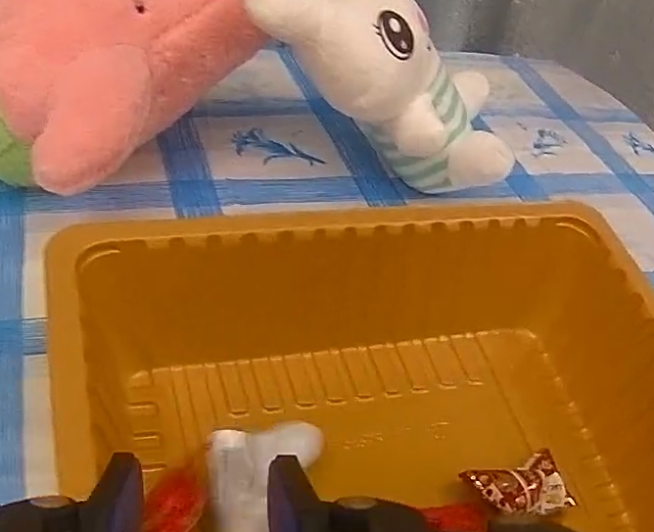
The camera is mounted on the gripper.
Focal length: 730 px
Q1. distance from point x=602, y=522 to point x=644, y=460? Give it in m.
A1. Close to 0.034 metres.

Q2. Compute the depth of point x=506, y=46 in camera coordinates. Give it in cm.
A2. 75.6 centimetres from the camera.

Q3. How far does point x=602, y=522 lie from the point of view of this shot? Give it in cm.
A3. Looks like 30.4 centimetres.

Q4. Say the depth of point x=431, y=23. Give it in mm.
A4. Somewhere near 661 millimetres.

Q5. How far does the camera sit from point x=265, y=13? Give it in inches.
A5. Point x=265, y=13 sits about 14.3 inches away.

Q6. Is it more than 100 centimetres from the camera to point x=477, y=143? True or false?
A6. False.

